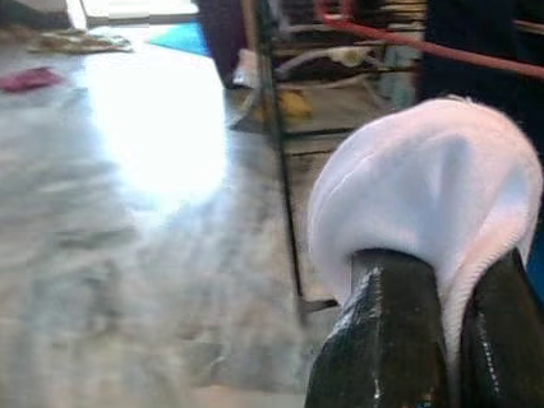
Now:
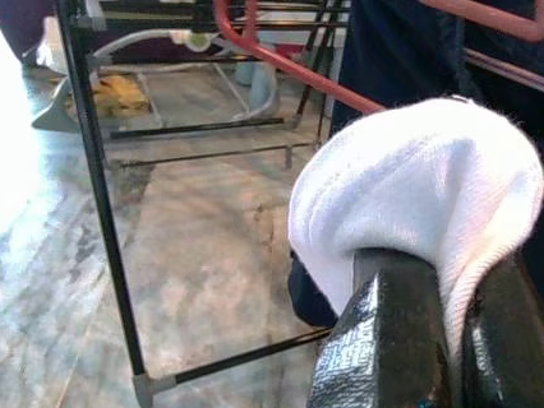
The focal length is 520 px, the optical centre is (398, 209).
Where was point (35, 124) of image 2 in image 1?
[230, 127]
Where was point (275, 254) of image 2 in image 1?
hidden
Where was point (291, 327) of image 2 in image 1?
hidden
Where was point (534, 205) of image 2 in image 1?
on the gripper
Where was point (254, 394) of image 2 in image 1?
hidden
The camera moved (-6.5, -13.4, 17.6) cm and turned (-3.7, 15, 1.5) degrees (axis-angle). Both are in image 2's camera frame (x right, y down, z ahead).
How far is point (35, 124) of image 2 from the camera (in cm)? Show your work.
In image 1: (230, 127)
Lens distortion: small
With the camera's turn undone = (230, 127) rotated by (3.7, -15, -1.5) degrees = (55, 85)
Disparity in y = 85 − 124 = -39 px
Pixels from centre = 85 − 209 = -124 px
Depth = (focal length × move down − pixels from centre × move ahead) ÷ disparity = (520 × (-13.4) − (-124) × 17.6) ÷ (-39) = (-6968 − (-2182.4)) ÷ (-39) = -4785.6 ÷ (-39) = 122.7 cm
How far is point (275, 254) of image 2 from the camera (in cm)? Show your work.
In image 1: hidden, so can't triangulate
Estimated depth ≈ 110.4 cm
